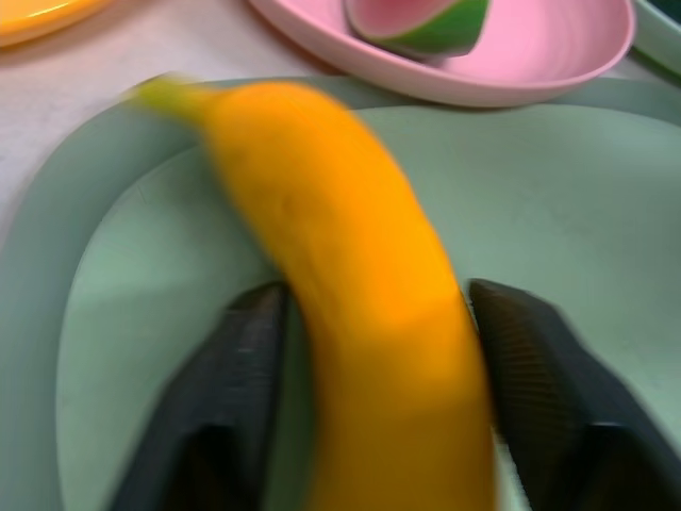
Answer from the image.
Input: Report the depth value at the point at column 379, row 340.
A: 8.2 cm
B: 4.8 cm
Output: A
Input: Depth order question: does the point at column 190, row 278 come after the point at column 488, row 401 going away from the camera?
A: Yes
B: No
Output: A
Input: Compute the depth of the point at column 542, row 200 in camera coordinates.
A: 14.8 cm
B: 29.3 cm
Output: A
Input: The point at column 208, row 248 — depth?
A: 10.8 cm
B: 17.7 cm
Output: A
Input: How far off is the point at column 488, row 401 from the point at column 435, row 298?
Output: 2.2 cm
Input: How far off is the point at column 208, row 248 from the point at column 542, row 200?
A: 16.5 cm
B: 11.4 cm
Output: B
Input: The point at column 435, row 298 is how far from the camera?
A: 4.4 cm
B: 8.7 cm
Output: B
Input: What's the length of the vector from the point at column 190, row 278 to the point at column 446, row 368?
A: 3.5 cm
B: 1.9 cm
C: 6.3 cm
D: 1.1 cm
Output: C
